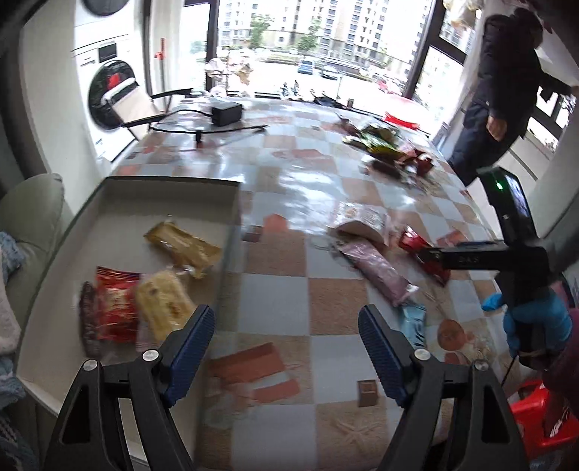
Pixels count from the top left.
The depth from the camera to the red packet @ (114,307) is 5.7 in.
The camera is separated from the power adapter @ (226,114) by 16.8 in.
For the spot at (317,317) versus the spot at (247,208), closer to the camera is the spot at (317,317).
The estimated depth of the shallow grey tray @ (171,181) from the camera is 10.2 in.
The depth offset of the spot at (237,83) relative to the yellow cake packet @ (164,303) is 51.1 in.
